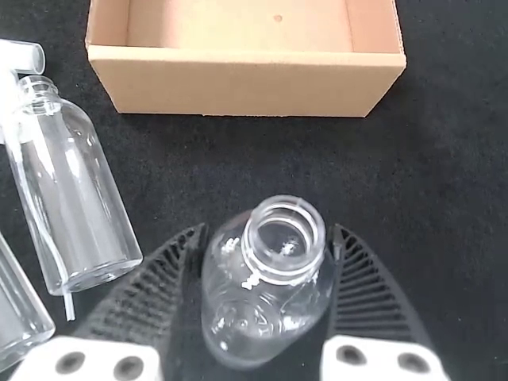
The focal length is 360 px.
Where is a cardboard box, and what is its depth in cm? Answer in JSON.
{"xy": [237, 76], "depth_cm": 18.1}
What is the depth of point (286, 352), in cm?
18.6
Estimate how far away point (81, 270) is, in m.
0.158
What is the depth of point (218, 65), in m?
0.173
